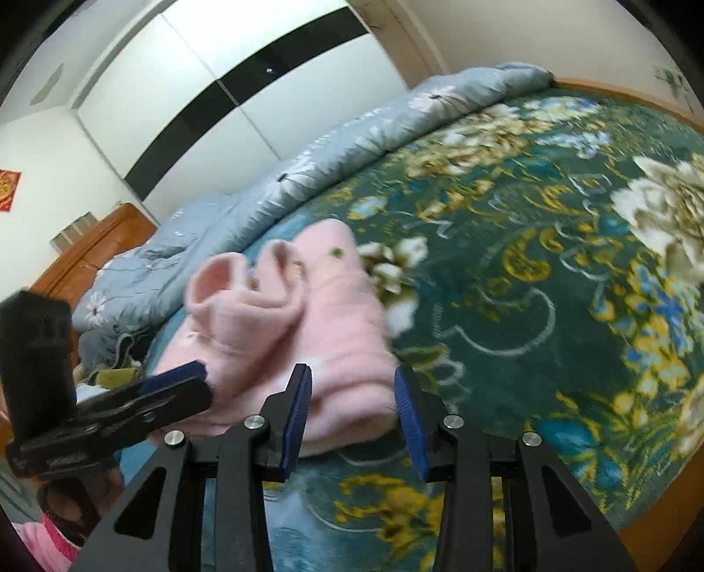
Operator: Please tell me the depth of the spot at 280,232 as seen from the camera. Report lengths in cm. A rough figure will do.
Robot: 59 cm
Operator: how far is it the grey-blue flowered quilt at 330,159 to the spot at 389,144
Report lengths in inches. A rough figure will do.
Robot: 6 in
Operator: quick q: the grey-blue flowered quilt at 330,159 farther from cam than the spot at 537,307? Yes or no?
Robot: Yes
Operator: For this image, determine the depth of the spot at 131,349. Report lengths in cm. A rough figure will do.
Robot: 58 cm
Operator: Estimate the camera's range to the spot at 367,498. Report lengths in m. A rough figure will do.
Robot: 0.14 m
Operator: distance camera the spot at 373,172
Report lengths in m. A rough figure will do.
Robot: 0.53 m
